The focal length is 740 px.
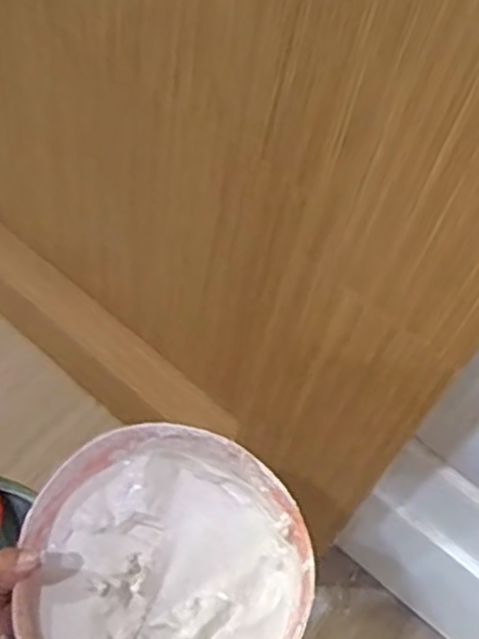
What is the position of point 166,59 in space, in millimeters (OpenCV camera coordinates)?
(-59, -210, 591)

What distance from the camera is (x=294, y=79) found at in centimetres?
51.0

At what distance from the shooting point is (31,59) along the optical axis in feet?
2.36

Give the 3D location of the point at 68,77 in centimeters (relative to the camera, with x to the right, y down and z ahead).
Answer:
(-16.5, -23.4, 70.4)

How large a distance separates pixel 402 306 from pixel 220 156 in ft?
0.70

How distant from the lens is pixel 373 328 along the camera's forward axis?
1.756ft

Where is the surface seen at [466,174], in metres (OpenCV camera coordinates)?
(0.123, -0.079, 0.402)

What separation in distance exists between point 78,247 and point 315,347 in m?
0.44

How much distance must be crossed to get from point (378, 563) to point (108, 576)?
1.558 ft

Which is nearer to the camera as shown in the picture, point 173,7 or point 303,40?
point 303,40

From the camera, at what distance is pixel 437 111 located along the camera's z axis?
387mm

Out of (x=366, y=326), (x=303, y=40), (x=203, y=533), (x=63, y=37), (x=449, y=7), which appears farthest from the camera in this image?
(x=63, y=37)

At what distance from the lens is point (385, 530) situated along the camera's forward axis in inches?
34.12

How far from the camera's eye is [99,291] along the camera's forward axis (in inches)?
37.89

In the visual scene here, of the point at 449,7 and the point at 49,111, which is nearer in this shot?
the point at 449,7

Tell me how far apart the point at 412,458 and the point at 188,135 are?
1.277 ft

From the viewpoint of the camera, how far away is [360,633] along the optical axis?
2.999 feet

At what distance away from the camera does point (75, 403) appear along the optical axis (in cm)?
105.2

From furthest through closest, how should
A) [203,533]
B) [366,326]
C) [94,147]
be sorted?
[94,147] → [203,533] → [366,326]

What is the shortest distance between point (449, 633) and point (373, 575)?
10.8 centimetres

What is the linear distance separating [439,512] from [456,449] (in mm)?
133

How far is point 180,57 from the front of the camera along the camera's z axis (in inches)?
22.81

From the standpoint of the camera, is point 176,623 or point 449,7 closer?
point 449,7
